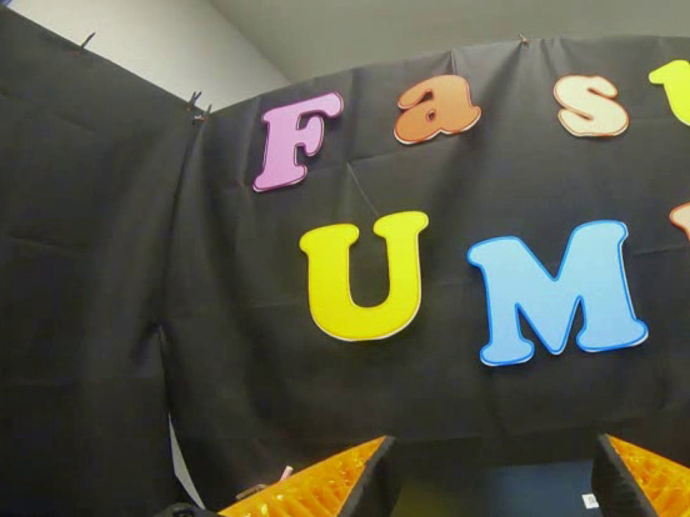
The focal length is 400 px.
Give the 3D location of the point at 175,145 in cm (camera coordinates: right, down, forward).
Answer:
(-60.4, -41.1, 120.2)

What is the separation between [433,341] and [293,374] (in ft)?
1.12

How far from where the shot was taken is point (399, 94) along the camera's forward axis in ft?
3.36

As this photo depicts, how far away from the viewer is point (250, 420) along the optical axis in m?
0.91

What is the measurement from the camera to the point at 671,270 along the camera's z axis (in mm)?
616

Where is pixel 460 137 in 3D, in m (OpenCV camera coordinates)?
(0.258, -0.335, 0.902)

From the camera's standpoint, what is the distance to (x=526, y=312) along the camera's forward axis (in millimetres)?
724

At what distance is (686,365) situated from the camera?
0.55 m

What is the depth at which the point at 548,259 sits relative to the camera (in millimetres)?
738

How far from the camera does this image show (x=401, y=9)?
1.48 m

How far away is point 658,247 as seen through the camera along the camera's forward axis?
0.64 meters

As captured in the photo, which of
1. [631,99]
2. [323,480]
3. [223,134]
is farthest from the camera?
[223,134]

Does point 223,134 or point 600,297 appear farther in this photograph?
point 223,134

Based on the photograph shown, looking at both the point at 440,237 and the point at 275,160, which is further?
the point at 275,160

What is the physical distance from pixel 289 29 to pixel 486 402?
6.495ft

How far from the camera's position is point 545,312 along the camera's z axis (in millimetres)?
708

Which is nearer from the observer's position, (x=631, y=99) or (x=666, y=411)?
(x=666, y=411)

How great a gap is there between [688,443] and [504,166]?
82.1 cm

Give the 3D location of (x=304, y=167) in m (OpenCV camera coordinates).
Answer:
(-0.122, -0.270, 1.056)

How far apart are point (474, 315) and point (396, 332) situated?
16.8cm

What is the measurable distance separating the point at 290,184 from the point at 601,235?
77.6cm

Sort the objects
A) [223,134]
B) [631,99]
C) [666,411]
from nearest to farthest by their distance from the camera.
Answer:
[666,411] → [631,99] → [223,134]

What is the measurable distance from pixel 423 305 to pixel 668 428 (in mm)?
599
